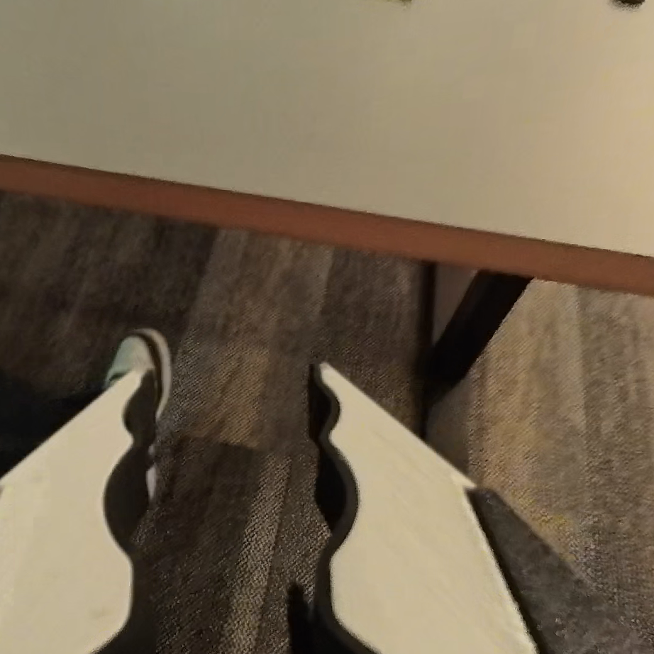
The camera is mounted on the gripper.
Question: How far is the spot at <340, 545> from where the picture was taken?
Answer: I'd estimate 8.5cm.

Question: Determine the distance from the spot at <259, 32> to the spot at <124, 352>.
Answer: About 65.7cm, straight-line.

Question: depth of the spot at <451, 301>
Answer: I'd say 120.2cm.

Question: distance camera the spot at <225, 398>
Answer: Roughly 102.4cm.

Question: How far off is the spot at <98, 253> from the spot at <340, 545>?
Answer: Best guess: 121.9cm.

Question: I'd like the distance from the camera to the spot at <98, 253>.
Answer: It's 118.6cm away.

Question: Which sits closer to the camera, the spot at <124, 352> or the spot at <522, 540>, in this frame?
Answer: The spot at <522, 540>.

